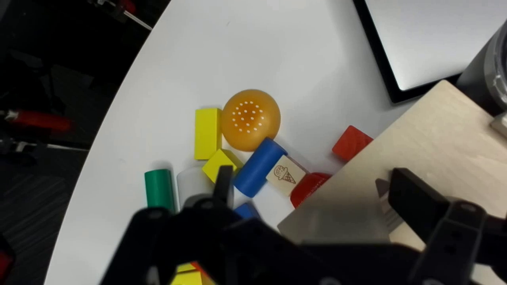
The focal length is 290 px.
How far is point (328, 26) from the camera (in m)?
0.308
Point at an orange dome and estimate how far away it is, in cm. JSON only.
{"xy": [250, 112], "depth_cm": 30.5}
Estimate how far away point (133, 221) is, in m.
0.104
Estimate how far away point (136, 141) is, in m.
0.380
